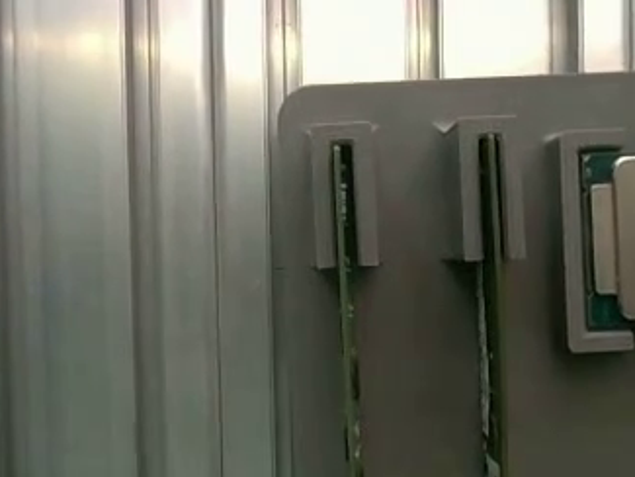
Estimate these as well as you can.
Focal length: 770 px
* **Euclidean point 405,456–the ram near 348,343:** 1.7 inches.
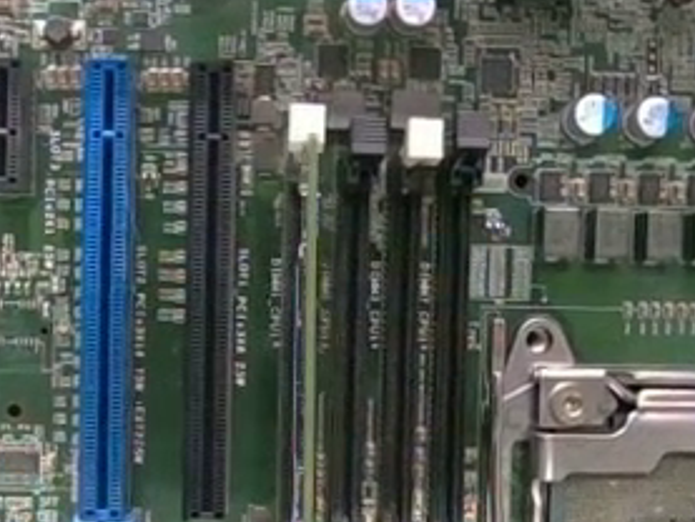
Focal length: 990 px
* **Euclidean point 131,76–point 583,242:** 3.8 inches.
